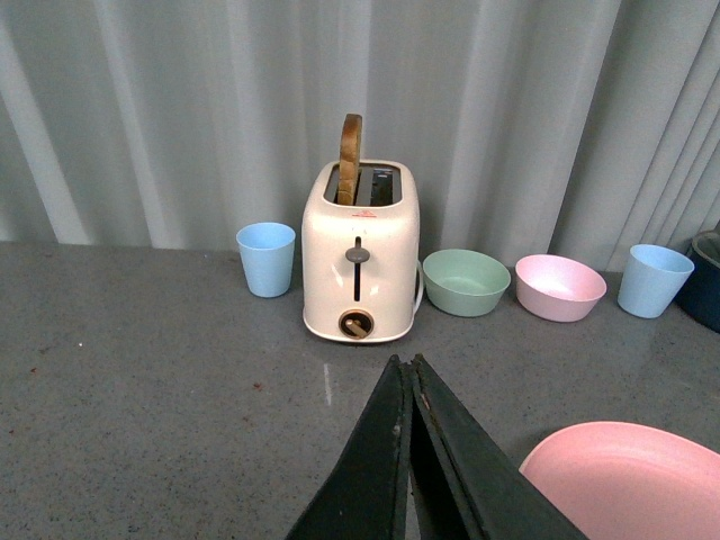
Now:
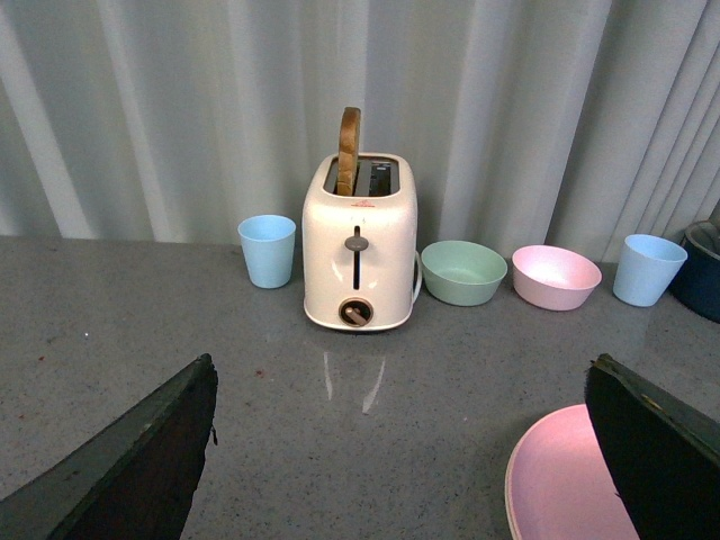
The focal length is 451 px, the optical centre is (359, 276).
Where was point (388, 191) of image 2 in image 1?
[390, 200]
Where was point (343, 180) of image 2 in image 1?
[344, 189]
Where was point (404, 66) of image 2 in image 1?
[406, 72]
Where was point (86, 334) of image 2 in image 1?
[80, 344]
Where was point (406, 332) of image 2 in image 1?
[407, 344]
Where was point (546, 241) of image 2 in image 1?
[549, 250]
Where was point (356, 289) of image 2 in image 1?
[356, 301]
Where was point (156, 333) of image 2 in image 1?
[152, 344]
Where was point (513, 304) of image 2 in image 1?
[516, 315]
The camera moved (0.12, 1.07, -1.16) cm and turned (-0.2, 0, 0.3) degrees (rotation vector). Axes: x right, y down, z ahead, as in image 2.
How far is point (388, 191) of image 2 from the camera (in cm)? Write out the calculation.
Match in image 1: (390, 200)
Lens distortion: small
With the camera's turn undone = (390, 200) rotated by (0.2, 0, -0.3) degrees = (390, 198)
Disparity in y = 198 - 191 = 7 px, too small to triangulate
Depth by eye ≈ 55.6 cm
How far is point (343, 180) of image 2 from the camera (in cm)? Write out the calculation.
Match in image 1: (344, 189)
Lens distortion: small
With the camera's turn undone = (344, 189) rotated by (0.2, 0, -0.3) degrees = (344, 187)
Disparity in y = 187 - 180 = 7 px, too small to triangulate
Depth by eye ≈ 53.1 cm
